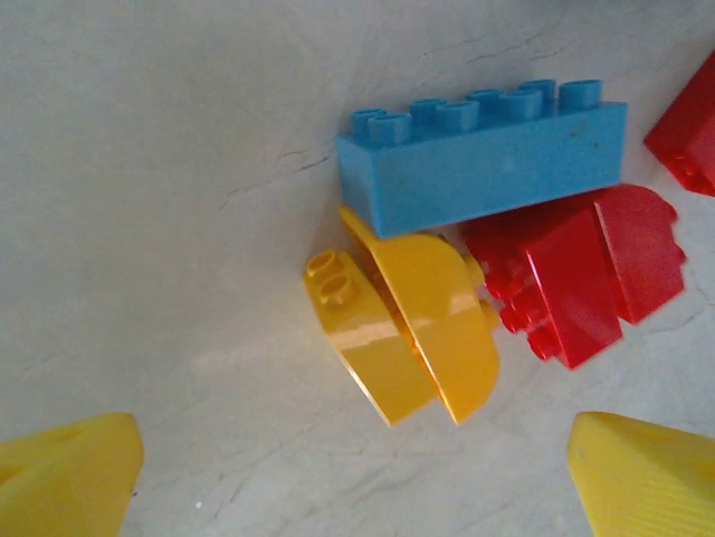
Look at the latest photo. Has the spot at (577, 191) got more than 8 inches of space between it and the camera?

no

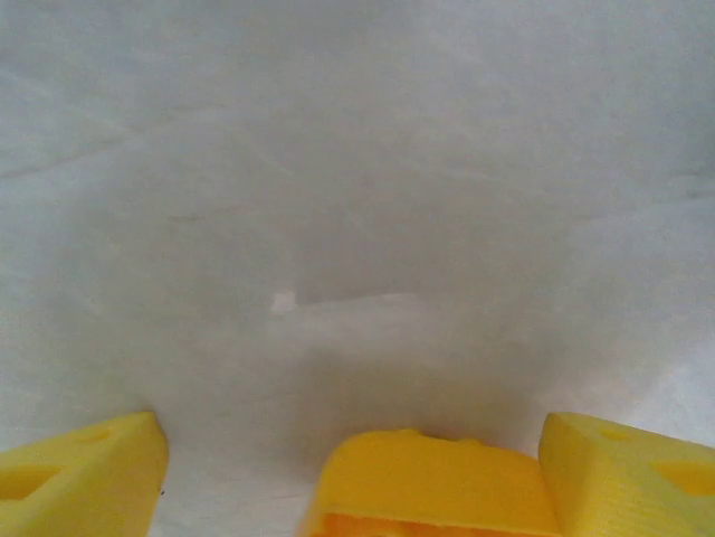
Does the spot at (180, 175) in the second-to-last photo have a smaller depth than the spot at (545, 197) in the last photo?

no

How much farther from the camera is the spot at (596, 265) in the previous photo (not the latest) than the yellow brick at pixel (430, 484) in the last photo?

1.2 inches

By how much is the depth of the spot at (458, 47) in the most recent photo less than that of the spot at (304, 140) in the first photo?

2.1 inches

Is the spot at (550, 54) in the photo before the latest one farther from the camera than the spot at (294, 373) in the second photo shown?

yes

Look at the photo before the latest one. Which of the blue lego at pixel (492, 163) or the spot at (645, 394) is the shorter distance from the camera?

the blue lego at pixel (492, 163)

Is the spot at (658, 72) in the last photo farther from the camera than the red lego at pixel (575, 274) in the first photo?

no

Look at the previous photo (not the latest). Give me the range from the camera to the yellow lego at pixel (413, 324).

4.2 inches

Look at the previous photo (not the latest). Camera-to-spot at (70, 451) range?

2.8 inches

